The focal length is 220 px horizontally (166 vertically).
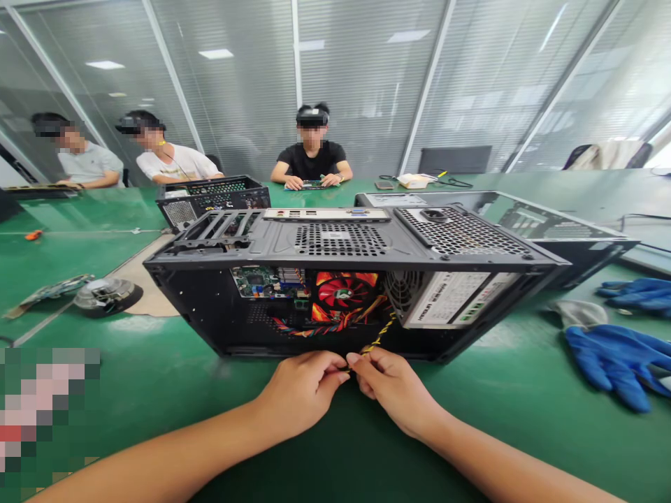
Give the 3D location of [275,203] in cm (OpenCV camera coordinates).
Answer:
(-29.3, -30.6, 103.3)

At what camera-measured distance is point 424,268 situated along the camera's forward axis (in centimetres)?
19.7

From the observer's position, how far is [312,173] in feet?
4.974

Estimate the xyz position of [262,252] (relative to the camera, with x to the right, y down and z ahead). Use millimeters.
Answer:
(-67, 1, 190)

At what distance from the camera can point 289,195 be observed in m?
1.180

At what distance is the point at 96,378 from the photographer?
0.280 metres

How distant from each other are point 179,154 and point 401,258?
1928 millimetres

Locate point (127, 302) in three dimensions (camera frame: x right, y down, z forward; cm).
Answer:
(-44.5, 14.4, 39.2)

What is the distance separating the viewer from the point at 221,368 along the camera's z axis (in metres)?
0.305

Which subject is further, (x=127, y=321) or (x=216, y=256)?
(x=127, y=321)

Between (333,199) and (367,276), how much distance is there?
3.341 feet

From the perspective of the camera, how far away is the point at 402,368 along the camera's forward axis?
11.30 inches

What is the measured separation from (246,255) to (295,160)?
4.921 ft

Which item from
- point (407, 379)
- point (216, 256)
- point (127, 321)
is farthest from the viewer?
point (127, 321)

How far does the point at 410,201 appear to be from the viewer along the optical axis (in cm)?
66.6

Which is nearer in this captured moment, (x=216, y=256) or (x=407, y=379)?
(x=216, y=256)

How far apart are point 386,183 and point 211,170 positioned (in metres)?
1.226

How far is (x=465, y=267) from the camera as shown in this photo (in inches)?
7.90

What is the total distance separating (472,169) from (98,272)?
2218mm

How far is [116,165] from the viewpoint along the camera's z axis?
1.495 meters

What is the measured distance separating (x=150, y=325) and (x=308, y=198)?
103.8 cm

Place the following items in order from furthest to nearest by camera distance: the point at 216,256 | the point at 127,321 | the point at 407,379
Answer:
the point at 127,321 > the point at 407,379 > the point at 216,256
